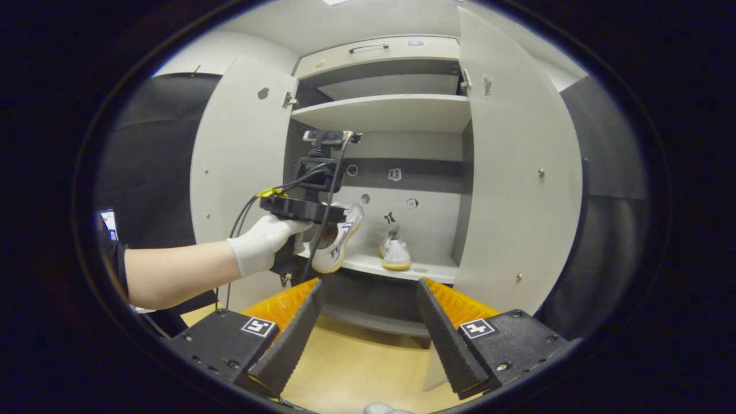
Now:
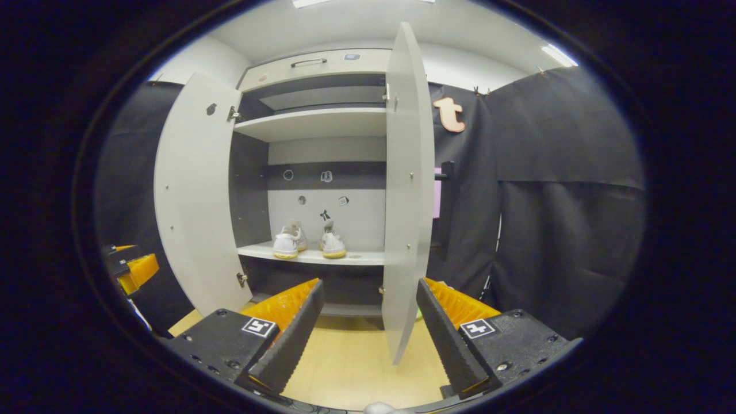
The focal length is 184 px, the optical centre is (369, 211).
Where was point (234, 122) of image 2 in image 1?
[291, 108]
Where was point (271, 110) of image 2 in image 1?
[331, 99]
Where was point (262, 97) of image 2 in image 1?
[320, 85]
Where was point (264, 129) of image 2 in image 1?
[326, 117]
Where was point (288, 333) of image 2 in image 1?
on the gripper
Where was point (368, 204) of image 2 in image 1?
[440, 209]
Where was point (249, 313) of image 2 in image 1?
on the gripper
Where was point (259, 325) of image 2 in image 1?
on the gripper
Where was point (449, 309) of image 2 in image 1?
on the gripper
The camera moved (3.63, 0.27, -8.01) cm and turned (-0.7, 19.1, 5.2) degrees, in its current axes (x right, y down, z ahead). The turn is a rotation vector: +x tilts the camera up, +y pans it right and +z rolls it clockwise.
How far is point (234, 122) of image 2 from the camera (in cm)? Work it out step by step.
In image 1: (291, 108)
Lens distortion: too large to triangulate
Estimated depth ≈ 39.9 cm
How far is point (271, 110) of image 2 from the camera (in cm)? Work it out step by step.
In image 1: (331, 99)
Lens distortion: too large to triangulate
Estimated depth ≈ 60.1 cm
